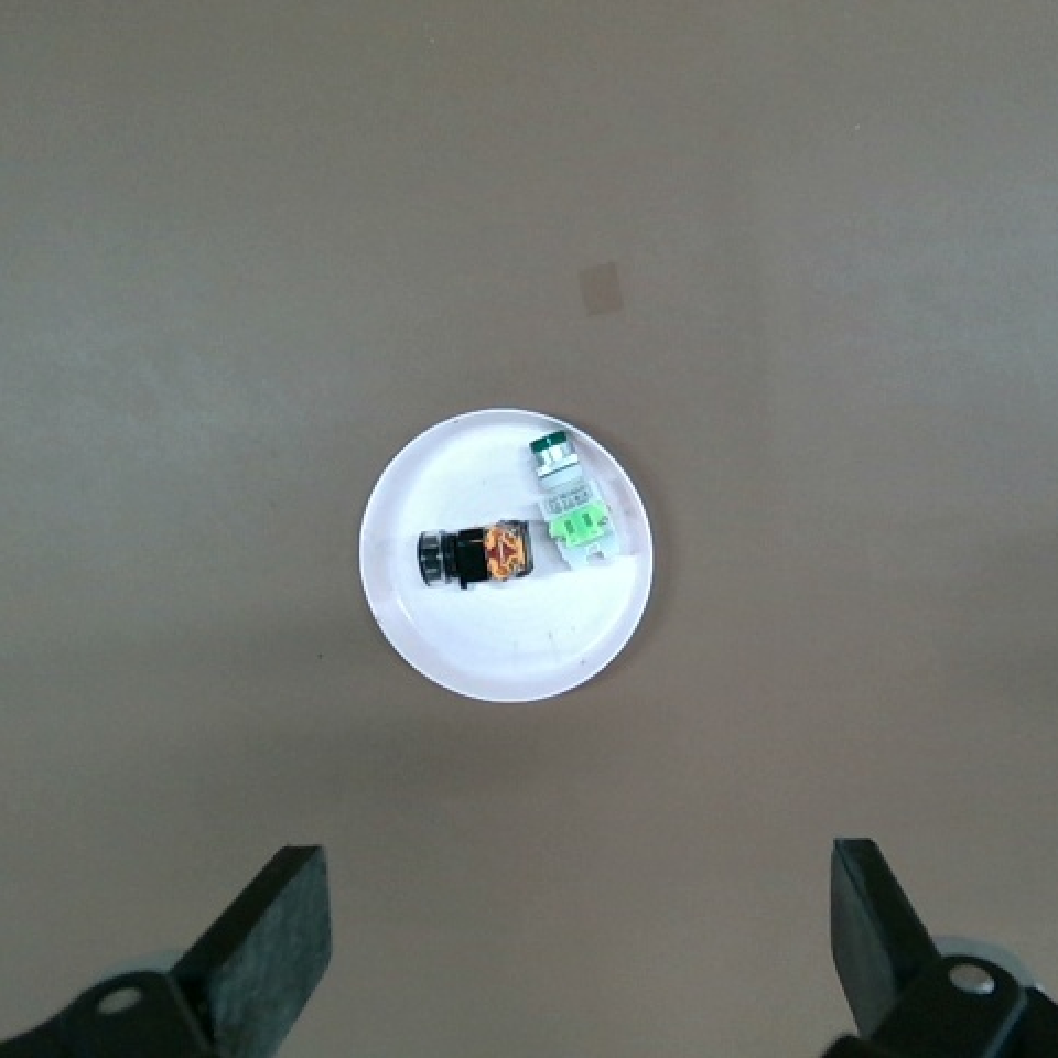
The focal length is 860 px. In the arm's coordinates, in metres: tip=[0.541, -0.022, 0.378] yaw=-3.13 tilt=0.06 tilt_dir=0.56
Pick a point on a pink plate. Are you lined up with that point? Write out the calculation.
Pink plate: pixel (505, 657)
Spot straight below the gripper: (656, 567)
Offset right in the picture ≈ -0.100 m
Offset up in the picture ≈ -0.060 m
Picture right, in the arm's axes = (cos(yaw), sin(yaw)) = (cos(-3.13), sin(-3.13)) = (-1.000, -0.012)
Picture up, in the arm's axes = (-sin(yaw), cos(yaw)) = (0.012, -1.000)
Move = offset right × picture right + offset up × picture up = -0.100 × (-1.000, -0.012) + (-0.060) × (0.012, -1.000) = (0.099, 0.061) m
Target = tip + move = (0.541, -0.022) + (0.099, 0.061) = (0.640, 0.039) m
Distance to move = √(0.099² + 0.061²) = 0.116 m
Lined up (within 0.02 m)? 0.116 ≥ 0.02, so no
